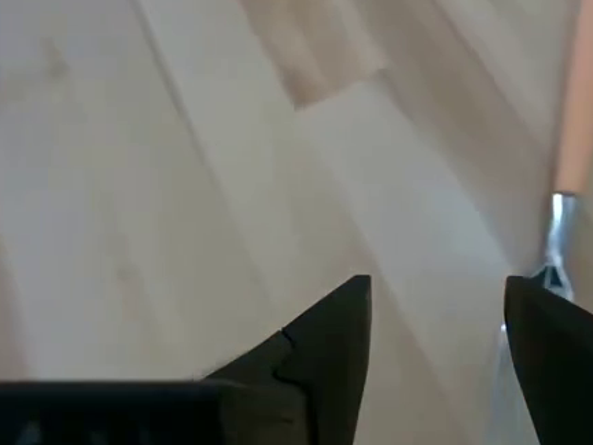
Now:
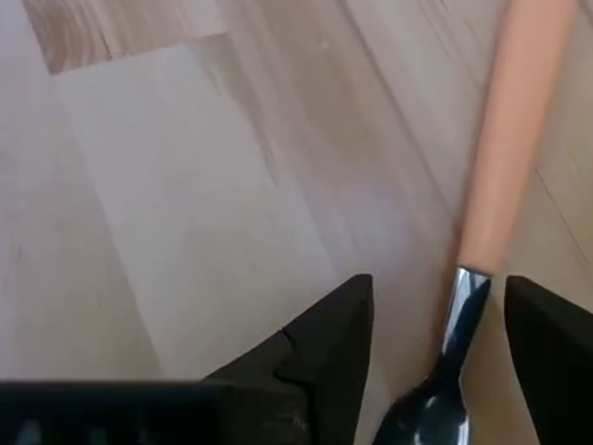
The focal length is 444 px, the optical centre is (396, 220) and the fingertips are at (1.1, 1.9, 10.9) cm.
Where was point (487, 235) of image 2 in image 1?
[572, 167]
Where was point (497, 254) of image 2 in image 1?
[581, 182]
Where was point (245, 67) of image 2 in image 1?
[400, 87]
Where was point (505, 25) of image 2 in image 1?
[573, 21]
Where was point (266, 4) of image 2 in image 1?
[406, 44]
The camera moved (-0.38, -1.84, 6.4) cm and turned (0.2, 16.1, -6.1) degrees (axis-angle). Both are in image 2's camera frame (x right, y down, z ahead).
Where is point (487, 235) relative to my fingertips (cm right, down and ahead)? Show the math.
In image 1: (572, 167)
Lens distortion: small
Without the rotation = (572, 167) rotated by (-0.2, -16.1, 6.1) degrees = (443, 183)
Shift in y = 183 − 235 = -52 px
Pixels from centre = 183 − 220 = -37 px
Depth = (focal length × move down − pixels from centre × move ahead) ÷ shift = (444 × (-1.84) − (-37) × 6.4) ÷ (-52) = (-816.96 − (-236.8)) ÷ (-52) = -580.16 ÷ (-52) = 11.2 cm
Right of the camera = (x − centre x) × depth ÷ focal length = (487 − 396) × 11.2 ÷ 444 = 2.3 cm
Down from the camera = (y − centre y) × depth ÷ focal length = (235 − 220) × 11.2 ÷ 444 = 0.4 cm
Offset = (right, down, depth) − fingertips = (2.3, 0.4, 11.2) − (1.1, 1.9, 10.9) = (1.2, -1.5, 0.3) cm
If I closed now, would that point be between the fingertips? maybe
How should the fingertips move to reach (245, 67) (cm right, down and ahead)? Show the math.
In image 1: (400, 87)
Lens distortion: small
Without the rotation = (400, 87) rotated by (-0.2, -16.1, 6.1) degrees = (287, 79)
Shift in x = 287 − 245 = 42 px
Pixels from centre = 287 − 396 = -109 px
Depth = (focal length × move right − pixels from centre × move ahead) ÷ shift = (444 × (-0.38) − (-109) × 6.4) ÷ 42 = (-168.72 − (-697.6)) ÷ 42 = 528.88 ÷ 42 = 12.6 cm
Right of the camera = (x − centre x) × depth ÷ focal length = (245 − 396) × 12.6 ÷ 444 = -4.3 cm
Down from the camera = (y − centre y) × depth ÷ focal length = (67 − 220) × 12.6 ÷ 444 = -4.3 cm
Offset = (right, down, depth) − fingertips = (-4.3, -4.3, 12.6) − (1.1, 1.9, 10.9) = (-5.4, -6.2, 1.7) cm
If I closed now, would that point be between the fingertips? no
